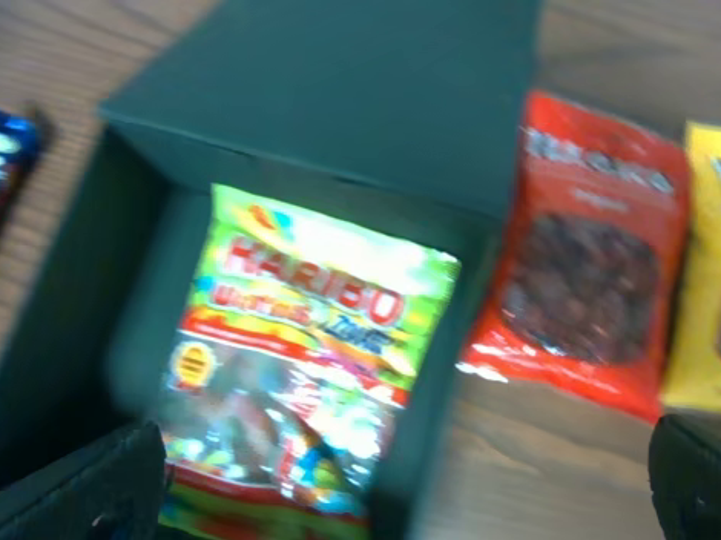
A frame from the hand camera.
If this image were displayed mirrored, would the dark blue packet at 6,138 show up on the left or right half? Answer in JSON. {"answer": "right"}
Suppose the picture is rotated 180 degrees. Which side of the gripper would the dark blue packet at 6,138 then be on, left or right? Answer in JSON. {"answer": "right"}
